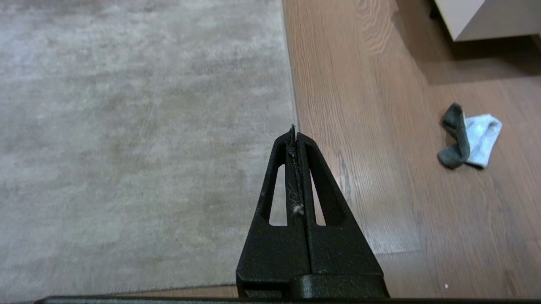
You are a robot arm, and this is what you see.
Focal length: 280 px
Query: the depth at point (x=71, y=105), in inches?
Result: 33.4in
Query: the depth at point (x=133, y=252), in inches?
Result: 26.9in
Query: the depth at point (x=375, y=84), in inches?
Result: 33.7in
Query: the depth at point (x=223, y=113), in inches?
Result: 32.5in
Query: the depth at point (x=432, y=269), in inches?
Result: 25.4in
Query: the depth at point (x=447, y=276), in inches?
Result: 25.1in
